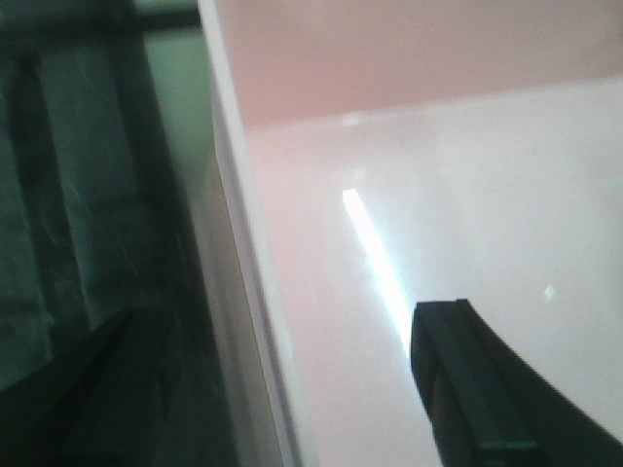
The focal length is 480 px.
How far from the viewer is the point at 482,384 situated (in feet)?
0.268

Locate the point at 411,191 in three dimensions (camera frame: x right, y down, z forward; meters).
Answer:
(0.055, -0.010, 0.239)

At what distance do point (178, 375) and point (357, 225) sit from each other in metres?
0.138

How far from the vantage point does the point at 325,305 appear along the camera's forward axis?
21.5cm

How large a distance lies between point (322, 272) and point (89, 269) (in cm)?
10.1

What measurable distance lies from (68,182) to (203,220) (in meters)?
0.062

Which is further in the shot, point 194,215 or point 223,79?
point 194,215

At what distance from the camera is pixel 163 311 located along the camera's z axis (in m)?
0.103

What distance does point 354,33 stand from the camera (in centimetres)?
19.3

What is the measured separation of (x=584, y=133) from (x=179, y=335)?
0.781ft

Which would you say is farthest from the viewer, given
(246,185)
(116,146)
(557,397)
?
(116,146)

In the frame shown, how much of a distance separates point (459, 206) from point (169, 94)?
155 mm

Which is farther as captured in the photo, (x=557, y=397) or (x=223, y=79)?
(x=223, y=79)

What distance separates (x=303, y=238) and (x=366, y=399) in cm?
7.4

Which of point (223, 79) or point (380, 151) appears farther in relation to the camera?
point (380, 151)

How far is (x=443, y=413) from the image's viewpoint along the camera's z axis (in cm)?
8.6

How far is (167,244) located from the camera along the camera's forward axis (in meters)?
0.218

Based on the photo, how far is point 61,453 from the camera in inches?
2.66

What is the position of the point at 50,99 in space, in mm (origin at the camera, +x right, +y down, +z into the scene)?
(-118, -53, 230)

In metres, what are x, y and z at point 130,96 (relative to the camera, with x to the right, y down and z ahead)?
(-0.083, -0.056, 0.238)

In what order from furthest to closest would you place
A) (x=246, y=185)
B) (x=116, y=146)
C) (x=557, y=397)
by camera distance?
(x=116, y=146)
(x=246, y=185)
(x=557, y=397)

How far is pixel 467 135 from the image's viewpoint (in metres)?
0.255

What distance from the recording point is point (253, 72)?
0.654ft
